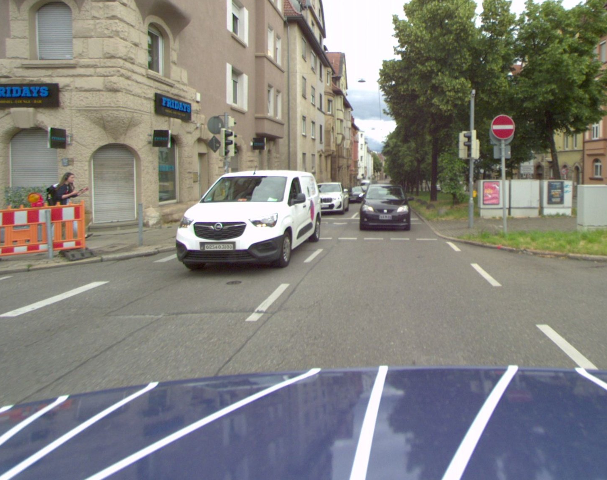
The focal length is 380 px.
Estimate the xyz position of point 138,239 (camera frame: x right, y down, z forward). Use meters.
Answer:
(-4.24, -0.12, 11.62)

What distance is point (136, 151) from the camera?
11.8m

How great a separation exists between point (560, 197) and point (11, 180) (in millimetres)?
17586

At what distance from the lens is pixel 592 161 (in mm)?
28464

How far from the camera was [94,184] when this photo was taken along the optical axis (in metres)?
11.7

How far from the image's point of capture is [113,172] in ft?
38.8

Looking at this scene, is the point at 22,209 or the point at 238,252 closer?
the point at 238,252

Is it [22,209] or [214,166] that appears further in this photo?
[214,166]

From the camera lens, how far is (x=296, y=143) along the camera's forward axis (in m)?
29.6

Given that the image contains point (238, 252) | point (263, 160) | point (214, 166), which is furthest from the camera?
point (263, 160)

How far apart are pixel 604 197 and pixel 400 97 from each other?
421 inches

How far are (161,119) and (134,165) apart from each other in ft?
5.53

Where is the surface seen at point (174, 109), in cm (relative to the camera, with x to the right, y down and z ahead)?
(-397, -419, 1285)

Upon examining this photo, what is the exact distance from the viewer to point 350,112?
62288 millimetres

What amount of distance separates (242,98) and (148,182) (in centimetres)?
841

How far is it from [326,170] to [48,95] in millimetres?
33139

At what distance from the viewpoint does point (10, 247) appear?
1141 cm

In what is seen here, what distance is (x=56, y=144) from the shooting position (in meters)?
10.8

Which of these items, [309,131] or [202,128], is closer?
[202,128]

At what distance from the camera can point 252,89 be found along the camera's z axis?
1965 cm

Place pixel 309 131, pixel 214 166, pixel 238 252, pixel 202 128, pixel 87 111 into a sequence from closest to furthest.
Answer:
pixel 238 252, pixel 87 111, pixel 202 128, pixel 214 166, pixel 309 131

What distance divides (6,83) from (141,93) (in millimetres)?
3090

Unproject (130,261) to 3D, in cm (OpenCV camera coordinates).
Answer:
(-351, 36, 930)
